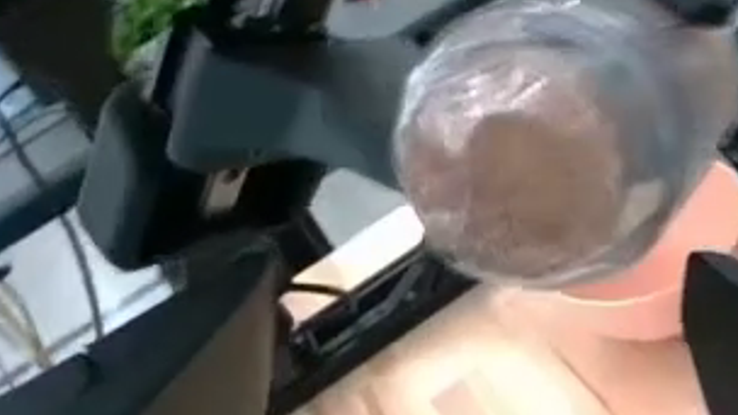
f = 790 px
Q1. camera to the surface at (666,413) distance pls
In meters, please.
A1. About 0.484 m.

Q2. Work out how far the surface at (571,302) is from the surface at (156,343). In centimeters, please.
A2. Around 44.3 cm.

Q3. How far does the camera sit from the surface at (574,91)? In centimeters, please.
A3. I'd estimate 8.9 cm.

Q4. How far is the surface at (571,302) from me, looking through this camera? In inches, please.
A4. The camera is 19.4 in from the surface at (571,302).

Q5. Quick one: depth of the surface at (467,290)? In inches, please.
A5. About 26.4 in.

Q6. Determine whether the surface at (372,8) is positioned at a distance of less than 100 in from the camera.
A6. yes

